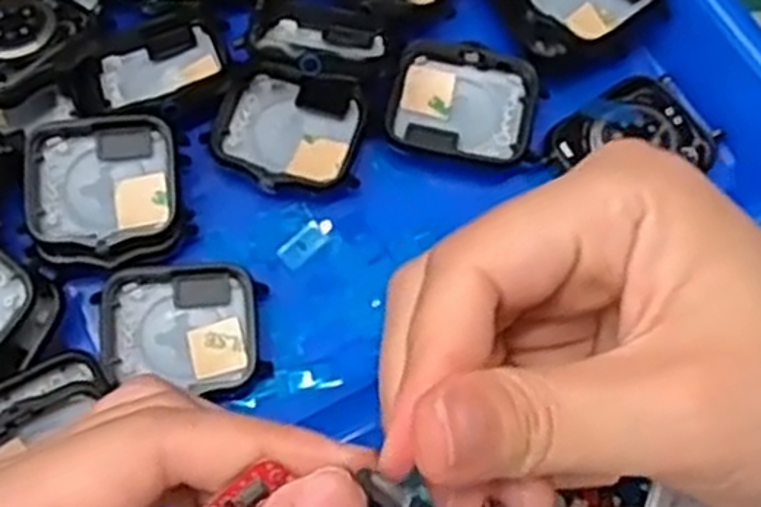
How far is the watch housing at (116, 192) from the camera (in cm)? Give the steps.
Edge pixels: (24, 214), (188, 214)
Physical span ≈ 4.6 cm
Span in the image = 188 - 24 = 164 px
Focal length ≈ 1020 px
Distance = focal length × physical span / span in the image = 1020 × 4.6 / 164 = 28.6 cm
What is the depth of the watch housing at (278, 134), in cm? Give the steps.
Edge pixels: (212, 125), (365, 125)
Physical span ≈ 4.5 cm
Span in the image = 365 - 212 = 153 px
Distance = focal length × physical span / span in the image = 1020 × 4.5 / 153 = 30.0 cm
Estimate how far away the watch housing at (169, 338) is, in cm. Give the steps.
Edge pixels: (99, 331), (258, 331)
Physical span ≈ 4.4 cm
Span in the image = 258 - 99 = 159 px
Distance = focal length × physical span / span in the image = 1020 × 4.4 / 159 = 28.2 cm
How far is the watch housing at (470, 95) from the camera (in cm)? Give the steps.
Edge pixels: (391, 87), (534, 115)
Physical span ≈ 4.3 cm
Span in the image = √((534 - 391)² + (115 - 87)²) = 146 px
Distance = focal length × physical span / span in the image = 1020 × 4.3 / 146 = 30.0 cm
